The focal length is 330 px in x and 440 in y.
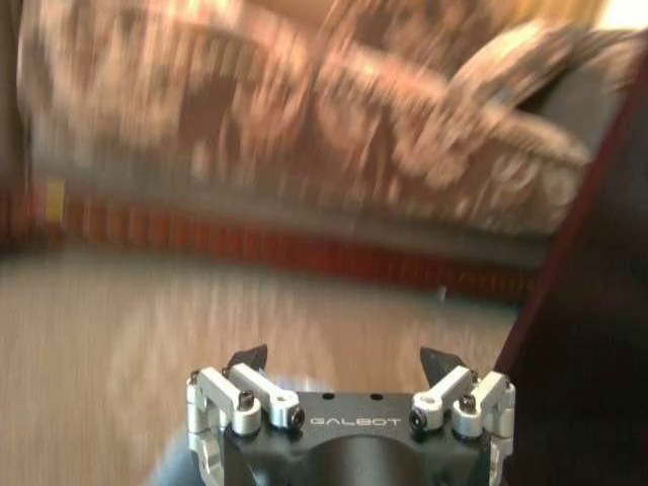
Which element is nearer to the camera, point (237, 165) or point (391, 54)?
point (237, 165)

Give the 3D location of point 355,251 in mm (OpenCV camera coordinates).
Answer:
(69, 8, 864)

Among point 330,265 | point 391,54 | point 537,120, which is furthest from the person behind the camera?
point 391,54

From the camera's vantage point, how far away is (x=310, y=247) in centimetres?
82.0

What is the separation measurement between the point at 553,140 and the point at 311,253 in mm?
689

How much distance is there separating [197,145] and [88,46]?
7.71 inches

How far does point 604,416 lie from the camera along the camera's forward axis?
0.448 metres

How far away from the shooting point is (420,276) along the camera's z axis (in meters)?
0.941

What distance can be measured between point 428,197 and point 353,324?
0.331 metres

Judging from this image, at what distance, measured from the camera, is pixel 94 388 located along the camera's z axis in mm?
583

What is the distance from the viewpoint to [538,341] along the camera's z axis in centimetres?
55.0

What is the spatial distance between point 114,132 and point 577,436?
0.807 meters

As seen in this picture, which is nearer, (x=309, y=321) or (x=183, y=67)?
(x=183, y=67)

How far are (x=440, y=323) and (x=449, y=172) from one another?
40.9cm

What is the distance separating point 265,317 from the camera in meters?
0.842

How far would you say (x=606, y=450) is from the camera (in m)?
0.441

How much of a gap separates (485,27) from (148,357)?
1531 mm

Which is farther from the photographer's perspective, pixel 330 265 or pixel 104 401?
pixel 330 265

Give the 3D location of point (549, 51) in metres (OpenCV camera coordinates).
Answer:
(0.716, -0.480, 1.073)

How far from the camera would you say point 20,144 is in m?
0.592

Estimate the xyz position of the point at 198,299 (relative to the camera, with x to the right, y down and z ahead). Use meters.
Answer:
(-0.325, 0.097, 0.823)

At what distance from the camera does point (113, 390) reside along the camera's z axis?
59.0 cm

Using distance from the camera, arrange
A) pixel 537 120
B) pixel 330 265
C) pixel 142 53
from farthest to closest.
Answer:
pixel 537 120
pixel 330 265
pixel 142 53
